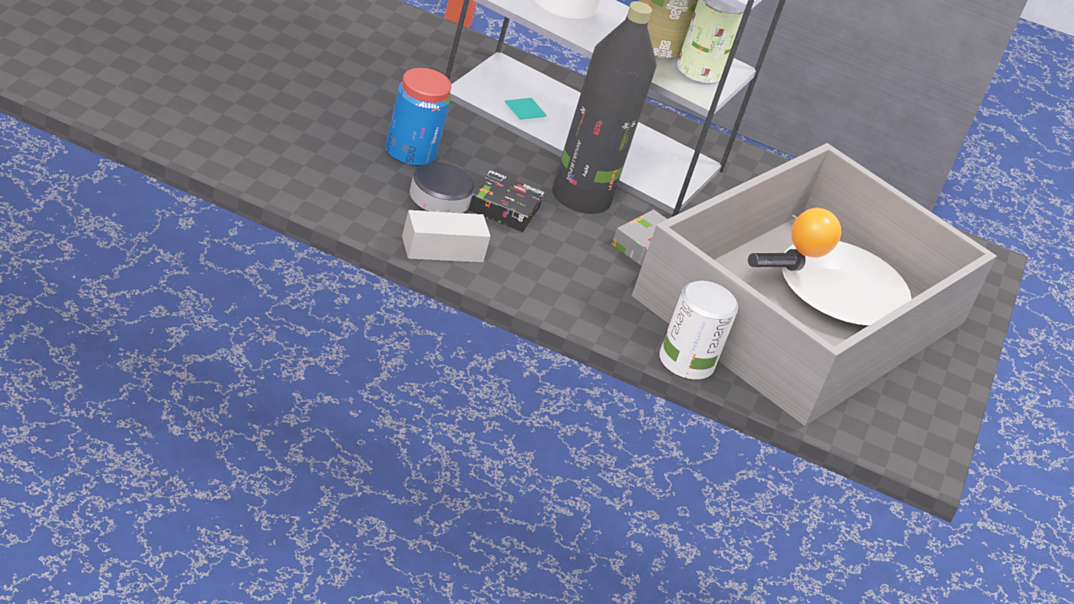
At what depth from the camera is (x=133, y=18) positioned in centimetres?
278.2

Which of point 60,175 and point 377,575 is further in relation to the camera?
point 60,175

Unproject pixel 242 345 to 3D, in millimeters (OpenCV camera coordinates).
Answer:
(-540, 79, 3486)

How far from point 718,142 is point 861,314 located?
42.1cm

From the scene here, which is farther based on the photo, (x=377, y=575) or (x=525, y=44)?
(x=525, y=44)

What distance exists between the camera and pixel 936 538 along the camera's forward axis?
3.534 metres

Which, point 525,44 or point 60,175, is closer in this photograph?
point 60,175

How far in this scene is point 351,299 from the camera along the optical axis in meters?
3.668

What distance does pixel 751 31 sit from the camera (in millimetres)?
4352

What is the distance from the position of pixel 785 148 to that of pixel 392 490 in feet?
5.288

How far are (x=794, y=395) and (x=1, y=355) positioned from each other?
60.98 inches

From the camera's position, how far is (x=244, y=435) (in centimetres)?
330.2

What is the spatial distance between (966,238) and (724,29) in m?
0.443

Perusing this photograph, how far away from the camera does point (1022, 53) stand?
521.5 cm

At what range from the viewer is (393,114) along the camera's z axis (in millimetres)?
2637

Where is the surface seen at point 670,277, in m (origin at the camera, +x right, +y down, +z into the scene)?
(0.174, -0.032, 2.488)

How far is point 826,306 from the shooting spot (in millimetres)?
2623
